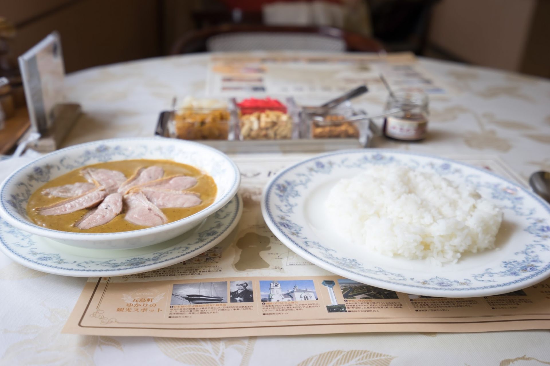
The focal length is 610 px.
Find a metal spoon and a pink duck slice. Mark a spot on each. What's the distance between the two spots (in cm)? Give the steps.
Metal spoon: pixel (359, 117), depth ≈ 74.2 cm
Pink duck slice: pixel (74, 203), depth ≈ 54.7 cm
Offset across the image ≈ 30.0 cm
Depth offset = 74.2 − 54.7 = 19.5 cm
Distance = √(offset across the image² + depth offset²) = √(30.0² + 19.5²) = 35.8 cm
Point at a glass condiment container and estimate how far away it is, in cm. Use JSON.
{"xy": [201, 120], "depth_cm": 72.4}
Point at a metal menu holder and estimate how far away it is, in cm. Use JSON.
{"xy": [46, 95], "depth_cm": 74.0}
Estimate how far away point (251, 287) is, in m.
0.511
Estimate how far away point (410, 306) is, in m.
0.497
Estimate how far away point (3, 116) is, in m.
0.765
